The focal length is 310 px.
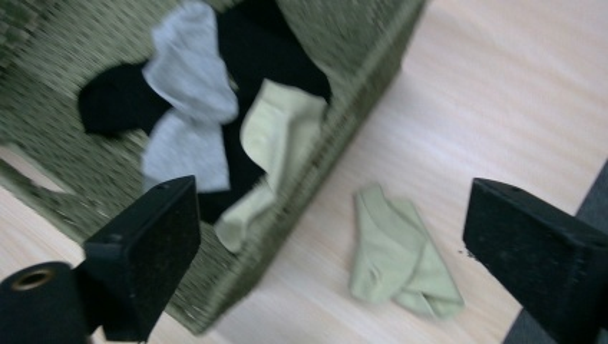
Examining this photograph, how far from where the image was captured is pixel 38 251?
0.323 meters

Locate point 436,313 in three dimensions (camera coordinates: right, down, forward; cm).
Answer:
(11.2, 11.9, 26.1)

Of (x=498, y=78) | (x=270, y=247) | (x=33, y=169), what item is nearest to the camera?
(x=270, y=247)

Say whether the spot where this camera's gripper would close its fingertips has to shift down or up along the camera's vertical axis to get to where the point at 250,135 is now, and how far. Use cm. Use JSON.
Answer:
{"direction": "up", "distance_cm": 4.0}

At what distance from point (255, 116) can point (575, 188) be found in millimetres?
282

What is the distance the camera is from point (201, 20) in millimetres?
306

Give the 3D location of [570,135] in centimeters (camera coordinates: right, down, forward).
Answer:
(23.0, -3.1, 26.6)

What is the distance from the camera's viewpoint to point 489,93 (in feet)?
0.918

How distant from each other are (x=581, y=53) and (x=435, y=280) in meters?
0.238

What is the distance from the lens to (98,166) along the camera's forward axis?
0.322 meters

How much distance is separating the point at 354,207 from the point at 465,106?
0.135 metres

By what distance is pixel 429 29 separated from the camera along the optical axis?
11.61 inches

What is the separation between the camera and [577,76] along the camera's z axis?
0.272 meters

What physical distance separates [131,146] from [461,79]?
1.079 feet

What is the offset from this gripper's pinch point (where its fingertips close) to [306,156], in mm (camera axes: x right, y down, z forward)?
(-7, -15, 66)

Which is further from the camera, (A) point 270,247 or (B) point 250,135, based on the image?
(B) point 250,135

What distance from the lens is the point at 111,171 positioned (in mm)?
319

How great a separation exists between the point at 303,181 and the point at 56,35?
0.361m

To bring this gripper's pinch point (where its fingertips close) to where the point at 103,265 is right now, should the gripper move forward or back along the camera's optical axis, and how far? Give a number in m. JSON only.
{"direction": "back", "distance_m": 0.053}

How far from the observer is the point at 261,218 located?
0.859ft

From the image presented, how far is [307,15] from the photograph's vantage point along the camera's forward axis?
12.04 inches

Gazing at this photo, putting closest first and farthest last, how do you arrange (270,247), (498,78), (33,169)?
(270,247) < (33,169) < (498,78)

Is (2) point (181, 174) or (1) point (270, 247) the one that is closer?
(1) point (270, 247)

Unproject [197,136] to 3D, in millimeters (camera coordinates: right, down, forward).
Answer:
(-97, -32, 285)

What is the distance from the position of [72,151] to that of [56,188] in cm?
10.5

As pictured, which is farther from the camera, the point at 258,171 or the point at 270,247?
the point at 258,171

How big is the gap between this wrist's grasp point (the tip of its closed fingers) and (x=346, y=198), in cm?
17.6
